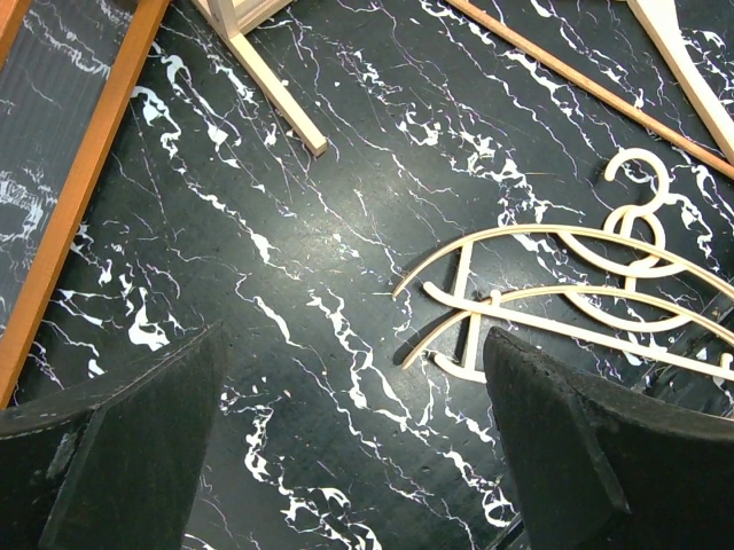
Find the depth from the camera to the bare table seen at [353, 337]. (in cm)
41.1 centimetres from the camera.
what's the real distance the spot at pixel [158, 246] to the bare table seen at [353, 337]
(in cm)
They're about 19.1 centimetres apart.
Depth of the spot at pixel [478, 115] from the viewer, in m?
0.439 metres or so.
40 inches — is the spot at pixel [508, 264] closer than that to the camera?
yes
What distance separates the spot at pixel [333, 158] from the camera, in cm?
The depth is 42.0 centimetres.
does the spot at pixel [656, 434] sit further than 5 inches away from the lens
no
